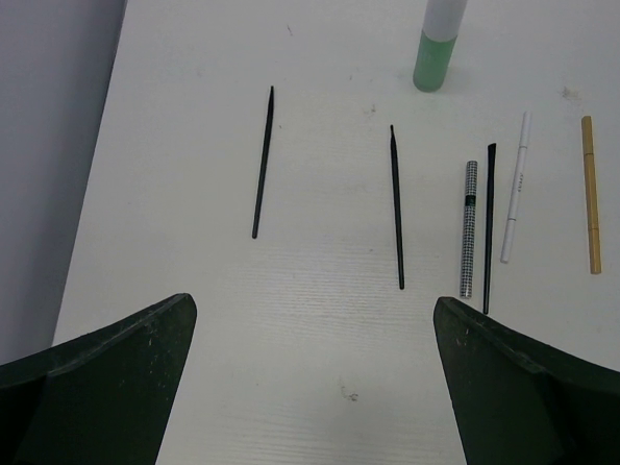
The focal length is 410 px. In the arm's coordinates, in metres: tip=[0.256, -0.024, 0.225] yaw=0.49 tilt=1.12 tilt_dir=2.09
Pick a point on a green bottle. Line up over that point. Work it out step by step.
Green bottle: at (439, 33)
Going straight down, the gripper lands at: (339, 333)
Error right in the picture ≈ 0.086 m
Error up in the picture ≈ 0.235 m
Picture right, in the arm's axes = (cos(yaw), sin(yaw)) = (cos(0.49), sin(0.49)) = (0.882, 0.471)
Picture up, in the arm's axes = (-sin(yaw), cos(yaw)) = (-0.471, 0.882)
Move = error right × picture right + error up × picture up = 0.086 × (0.882, 0.471) + 0.235 × (-0.471, 0.882) = (-0.035, 0.248) m
Goal = tip + move = (0.256, -0.024) + (-0.035, 0.248) = (0.221, 0.224) m
Distance to move = √((-0.035)² + 0.248²) = 0.250 m
Lined up already (within 0.02 m)? 0.250 ≥ 0.02, so no
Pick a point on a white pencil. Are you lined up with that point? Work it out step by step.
White pencil: at (517, 185)
Going straight down, the gripper lands at: (339, 333)
Error right in the picture ≈ 0.165 m
Error up in the picture ≈ 0.134 m
Picture right, in the arm's axes = (cos(yaw), sin(yaw)) = (cos(0.49), sin(0.49)) = (0.882, 0.471)
Picture up, in the arm's axes = (-sin(yaw), cos(yaw)) = (-0.471, 0.882)
Move = error right × picture right + error up × picture up = 0.165 × (0.882, 0.471) + 0.134 × (-0.471, 0.882) = (0.082, 0.196) m
Goal = tip + move = (0.256, -0.024) + (0.082, 0.196) = (0.338, 0.172) m
Distance to move = √(0.082² + 0.196²) = 0.212 m
Lined up (within 0.02 m)? 0.212 ≥ 0.02, so no
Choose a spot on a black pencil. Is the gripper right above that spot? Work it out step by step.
Black pencil: at (269, 114)
Going straight down, the gripper lands at: (339, 333)
Error right in the picture ≈ -0.071 m
Error up in the picture ≈ 0.218 m
Picture right, in the arm's axes = (cos(yaw), sin(yaw)) = (cos(0.49), sin(0.49)) = (0.882, 0.471)
Picture up, in the arm's axes = (-sin(yaw), cos(yaw)) = (-0.471, 0.882)
Move = error right × picture right + error up × picture up = -0.071 × (0.882, 0.471) + 0.218 × (-0.471, 0.882) = (-0.165, 0.159) m
Goal = tip + move = (0.256, -0.024) + (-0.165, 0.159) = (0.091, 0.135) m
Distance to move = √((-0.165)² + 0.159²) = 0.229 m
Lined up (within 0.02 m)? 0.229 ≥ 0.02, so no
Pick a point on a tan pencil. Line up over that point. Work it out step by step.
Tan pencil: at (587, 122)
Going straight down, the gripper lands at: (339, 333)
Error right in the picture ≈ 0.236 m
Error up in the picture ≈ 0.195 m
Picture right, in the arm's axes = (cos(yaw), sin(yaw)) = (cos(0.49), sin(0.49)) = (0.882, 0.471)
Picture up, in the arm's axes = (-sin(yaw), cos(yaw)) = (-0.471, 0.882)
Move = error right × picture right + error up × picture up = 0.236 × (0.882, 0.471) + 0.195 × (-0.471, 0.882) = (0.116, 0.283) m
Goal = tip + move = (0.256, -0.024) + (0.116, 0.283) = (0.372, 0.259) m
Distance to move = √(0.116² + 0.283²) = 0.306 m
Lined up already (within 0.02 m)? 0.306 ≥ 0.02, so no
